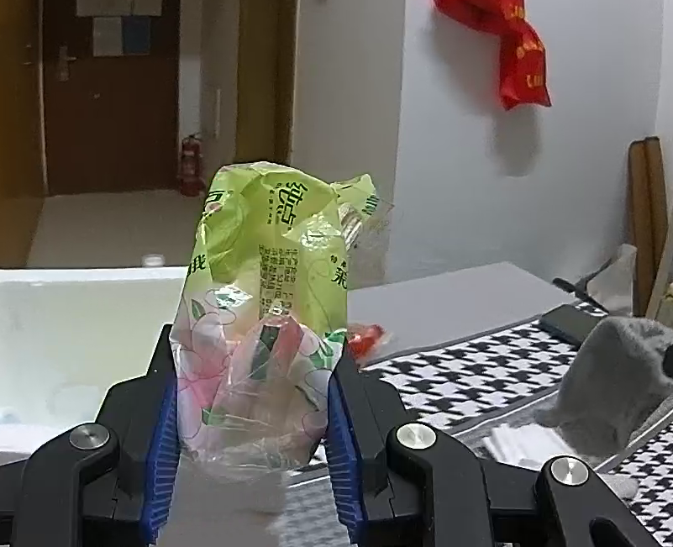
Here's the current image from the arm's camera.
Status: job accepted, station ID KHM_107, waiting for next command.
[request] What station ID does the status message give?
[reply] KHM_107
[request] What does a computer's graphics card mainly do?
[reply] It processes and produces the images shown on the screen.
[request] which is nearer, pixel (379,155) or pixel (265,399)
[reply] Pixel (265,399).
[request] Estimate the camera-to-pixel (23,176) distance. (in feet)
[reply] 7.7 feet.
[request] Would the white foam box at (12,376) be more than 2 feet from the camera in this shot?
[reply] Nope.
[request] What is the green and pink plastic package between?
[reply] The package is between the two blue-padded jaws of the gripper.
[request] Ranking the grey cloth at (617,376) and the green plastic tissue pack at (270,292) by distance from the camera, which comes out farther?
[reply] The grey cloth.
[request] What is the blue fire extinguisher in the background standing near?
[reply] The fire extinguisher is red, not blue, and it stands near the brown door.
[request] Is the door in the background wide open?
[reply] No, the brown door in the background is shut.
